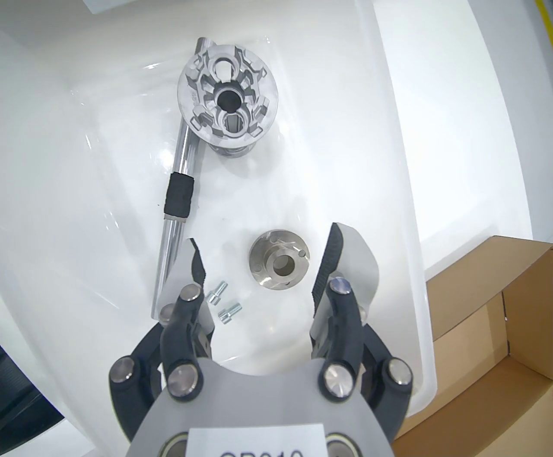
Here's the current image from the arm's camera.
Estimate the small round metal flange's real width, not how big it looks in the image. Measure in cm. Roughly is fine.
6 cm
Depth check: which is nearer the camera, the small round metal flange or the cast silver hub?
the cast silver hub
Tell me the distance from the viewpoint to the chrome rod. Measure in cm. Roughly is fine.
17 cm
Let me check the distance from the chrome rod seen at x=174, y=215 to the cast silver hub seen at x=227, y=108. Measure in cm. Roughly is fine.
9 cm
